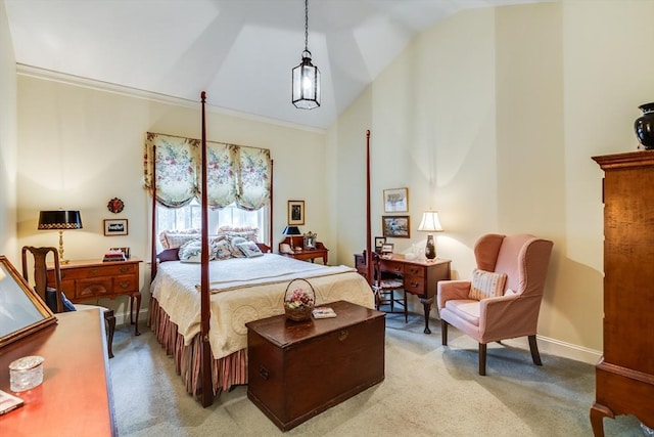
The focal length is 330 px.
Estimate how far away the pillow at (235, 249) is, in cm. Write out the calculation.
Edges: (237, 236), (237, 257)
Physical span ≈ 29.9 cm
Span in pixels = 257 − 236 = 21 px
Distance = focal length × physical span / span in pixels = 330 × 29.9 / 21 = 469.9 cm
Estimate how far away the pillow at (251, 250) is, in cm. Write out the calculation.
Edges: (236, 245), (263, 255)
Physical span ≈ 39.0 cm
Span in pixels = √((263 − 236)² + (255 − 245)²) = 29 px
Distance = focal length × physical span / span in pixels = 330 × 39.0 / 29 = 443.8 cm
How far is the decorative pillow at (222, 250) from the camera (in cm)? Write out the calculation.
Edges: (221, 238), (221, 260)
Physical span ≈ 28.5 cm
Span in pixels = 260 − 238 = 22 px
Distance = focal length × physical span / span in pixels = 330 × 28.5 / 22 = 427.5 cm
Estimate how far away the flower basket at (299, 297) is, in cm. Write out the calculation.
Edges: (299, 278), (299, 322)
Physical span ≈ 32.1 cm
Span in pixels = 322 − 278 = 44 px
Distance = focal length × physical span / span in pixels = 330 × 32.1 / 44 = 240.8 cm
